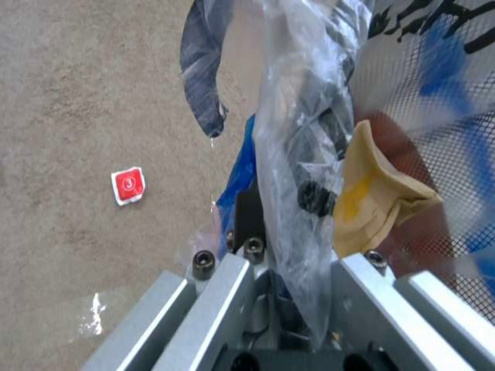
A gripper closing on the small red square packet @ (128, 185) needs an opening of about 0.050m.
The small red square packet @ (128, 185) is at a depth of 0.407m.
